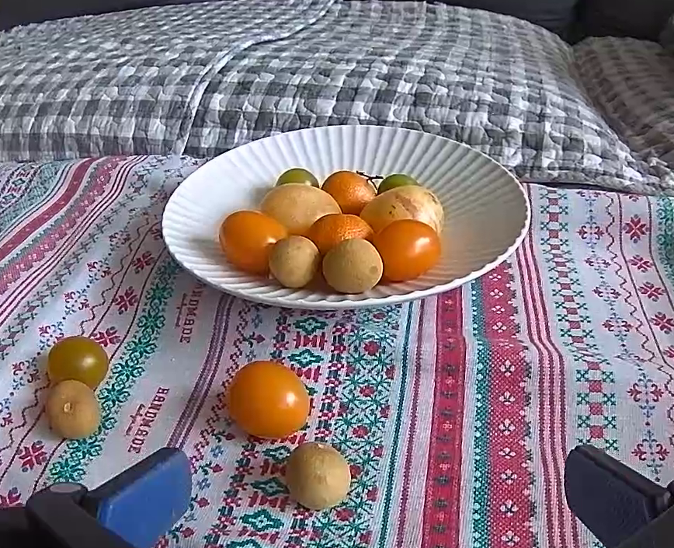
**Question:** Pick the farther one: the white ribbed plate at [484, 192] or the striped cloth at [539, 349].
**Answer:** the white ribbed plate

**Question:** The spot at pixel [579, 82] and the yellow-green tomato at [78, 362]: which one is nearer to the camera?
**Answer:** the yellow-green tomato at [78, 362]

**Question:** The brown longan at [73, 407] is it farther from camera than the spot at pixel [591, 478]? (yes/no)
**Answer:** yes

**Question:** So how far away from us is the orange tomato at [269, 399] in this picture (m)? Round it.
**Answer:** about 0.24 metres

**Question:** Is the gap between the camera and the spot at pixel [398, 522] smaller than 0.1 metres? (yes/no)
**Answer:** no

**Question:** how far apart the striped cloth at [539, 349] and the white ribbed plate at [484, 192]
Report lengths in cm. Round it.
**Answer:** about 13 centimetres

